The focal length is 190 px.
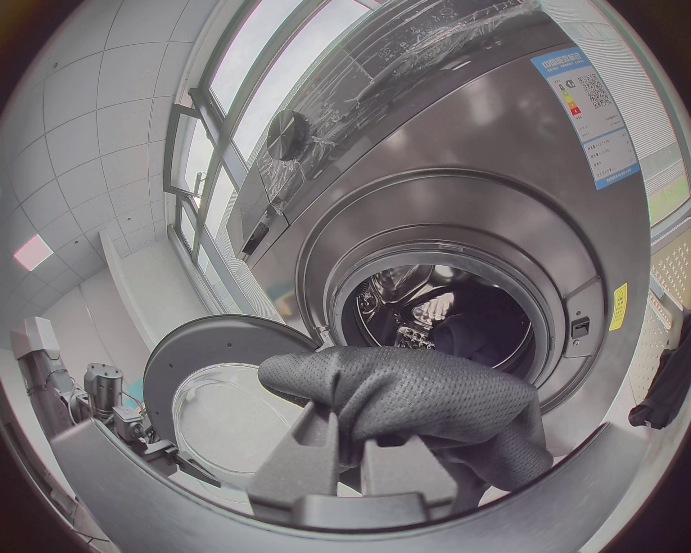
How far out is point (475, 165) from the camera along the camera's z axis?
0.364 feet

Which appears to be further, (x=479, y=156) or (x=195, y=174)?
(x=195, y=174)

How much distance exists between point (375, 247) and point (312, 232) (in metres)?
0.084

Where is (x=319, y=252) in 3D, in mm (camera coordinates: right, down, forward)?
(-36, -33, 253)

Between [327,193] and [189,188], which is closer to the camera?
[327,193]

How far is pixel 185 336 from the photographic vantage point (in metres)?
0.254

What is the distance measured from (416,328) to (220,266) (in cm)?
266.3

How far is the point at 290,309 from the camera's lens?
360mm

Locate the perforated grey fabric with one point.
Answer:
(418,397)

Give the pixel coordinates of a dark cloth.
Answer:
[666,388]

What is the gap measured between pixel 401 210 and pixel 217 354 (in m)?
0.353

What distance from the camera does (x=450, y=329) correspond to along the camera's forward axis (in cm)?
37.9

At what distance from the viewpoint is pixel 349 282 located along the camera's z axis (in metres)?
0.244

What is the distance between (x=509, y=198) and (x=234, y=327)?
39.2 centimetres

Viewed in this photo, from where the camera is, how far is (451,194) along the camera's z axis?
0.137m

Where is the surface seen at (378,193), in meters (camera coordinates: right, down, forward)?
(0.031, -0.080, 0.169)

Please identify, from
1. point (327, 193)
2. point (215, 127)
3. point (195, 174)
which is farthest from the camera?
point (195, 174)

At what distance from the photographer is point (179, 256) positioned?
2.745m

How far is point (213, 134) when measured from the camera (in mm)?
1132
